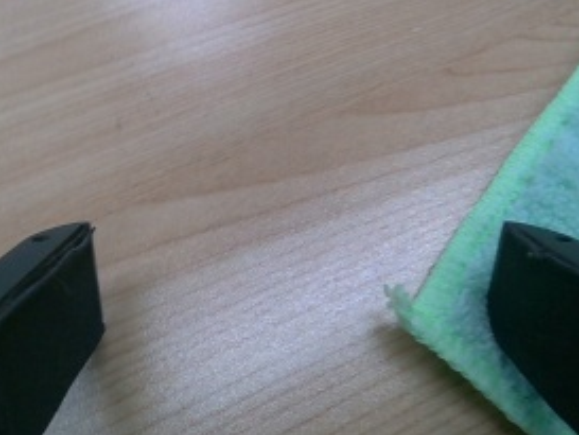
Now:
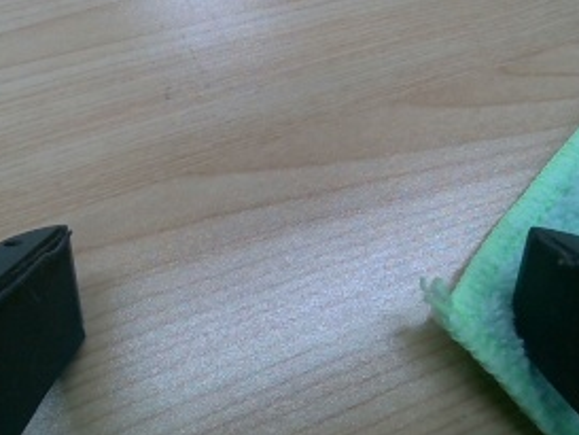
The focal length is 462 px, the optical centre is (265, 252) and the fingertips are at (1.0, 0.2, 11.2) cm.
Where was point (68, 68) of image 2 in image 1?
[24, 107]
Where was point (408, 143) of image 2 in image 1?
[355, 152]
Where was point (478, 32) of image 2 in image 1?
[422, 35]
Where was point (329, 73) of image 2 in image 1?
[278, 88]
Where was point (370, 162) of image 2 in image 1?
[318, 175]
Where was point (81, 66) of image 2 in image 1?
[36, 103]
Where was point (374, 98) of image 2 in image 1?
[321, 111]
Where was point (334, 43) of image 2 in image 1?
[280, 58]
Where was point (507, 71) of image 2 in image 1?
[452, 72]
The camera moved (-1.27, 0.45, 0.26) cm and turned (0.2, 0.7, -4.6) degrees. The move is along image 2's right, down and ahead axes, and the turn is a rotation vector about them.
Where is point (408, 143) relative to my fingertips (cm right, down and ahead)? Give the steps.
In image 1: (355, 152)
Lens distortion: small
Corrected for the turn = (355, 152) rotated by (-0.2, -0.7, 4.6) degrees = (357, 161)
Parallax in x = 357 - 408 = -51 px
Pixels from centre = 357 - 265 = 92 px
Depth = (focal length · move right - pixels from centre · move ahead) / parallax = (462 · (-1.27) - 92 · 0.26) / (-51) = (-586.74 - 23.92) / (-51) = -610.66 / (-51) = 12.0 cm
Right of the camera = (x - centre x) · depth / focal length = (408 - 265) · 12.0 / 462 = 3.7 cm
Down from the camera = (y - centre y) · depth / focal length = (143 - 252) · 12.0 / 462 = -2.8 cm
Offset = (right, down, depth) - fingertips = (3.7, -2.8, 12.0) - (1.0, 0.2, 11.2) = (2.7, -3.0, 0.8) cm
Would closing now pinch that exact spot? no
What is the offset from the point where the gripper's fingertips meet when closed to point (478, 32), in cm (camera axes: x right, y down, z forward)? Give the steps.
In image 1: (422, 35)
Lens distortion: small
Corrected for the turn = (422, 35) rotated by (-0.2, -0.7, 4.6) degrees = (432, 51)
Parallax in x = 432 - 478 = -46 px
Pixels from centre = 432 - 265 = 167 px
Depth = (focal length · move right - pixels from centre · move ahead) / parallax = (462 · (-1.27) - 167 · 0.26) / (-46) = (-586.74 - 43.42) / (-46) = -630.16 / (-46) = 13.7 cm
Right of the camera = (x - centre x) · depth / focal length = (478 - 265) · 13.7 / 462 = 6.3 cm
Down from the camera = (y - centre y) · depth / focal length = (32 - 252) · 13.7 / 462 = -6.5 cm
Offset = (right, down, depth) - fingertips = (6.3, -6.5, 13.7) - (1.0, 0.2, 11.2) = (5.3, -6.7, 2.5) cm
Would closing now pinch that exact spot? no
